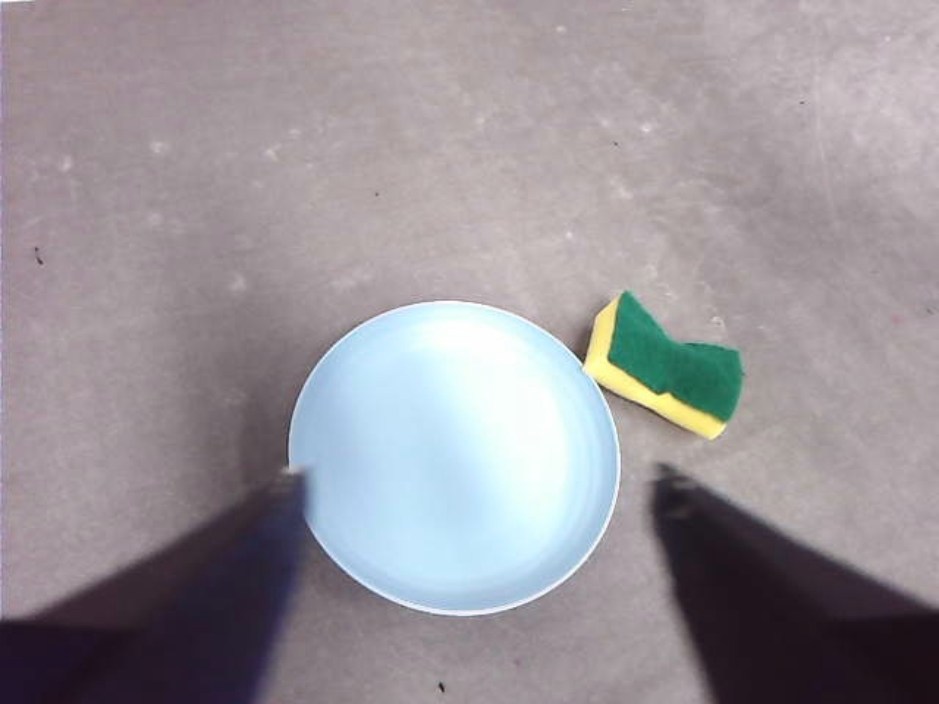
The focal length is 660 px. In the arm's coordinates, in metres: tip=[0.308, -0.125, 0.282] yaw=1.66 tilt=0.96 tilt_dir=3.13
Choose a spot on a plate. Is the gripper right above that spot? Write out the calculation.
Plate: pixel (455, 433)
Where the gripper would land: (410, 688)
Gap right in the picture ≈ 0.020 m
Gap up in the picture ≈ 0.145 m
Picture right, in the arm's axes = (cos(yaw), sin(yaw)) = (cos(1.66), sin(1.66)) = (-0.089, 0.996)
Picture up, in the arm's axes = (-sin(yaw), cos(yaw)) = (-0.996, -0.089)
Move = gap right × picture right + gap up × picture up = 0.020 × (-0.089, 0.996) + 0.145 × (-0.996, -0.089) = (-0.146, 0.007) m
Target = tip + move = (0.308, -0.125) + (-0.146, 0.007) = (0.162, -0.118) m
Length of the move = √((-0.146)² + 0.007²) = 0.146 m
Lined up (within 0.02 m)? 0.146 ≥ 0.02, so no
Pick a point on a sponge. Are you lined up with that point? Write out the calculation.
Sponge: pixel (690, 382)
Where the gripper would land: (410, 688)
Gap right in the picture ≈ 0.168 m
Gap up in the picture ≈ 0.175 m
Picture right, in the arm's axes = (cos(yaw), sin(yaw)) = (cos(1.66), sin(1.66)) = (-0.089, 0.996)
Picture up, in the arm's axes = (-sin(yaw), cos(yaw)) = (-0.996, -0.089)
Move = gap right × picture right + gap up × picture up = 0.168 × (-0.089, 0.996) + 0.175 × (-0.996, -0.089) = (-0.189, 0.152) m
Target = tip + move = (0.308, -0.125) + (-0.189, 0.152) = (0.119, 0.027) m
Length of the move = √((-0.189)² + 0.152²) = 0.243 m
Lined up (within 0.02 m)? 0.243 ≥ 0.02, so no
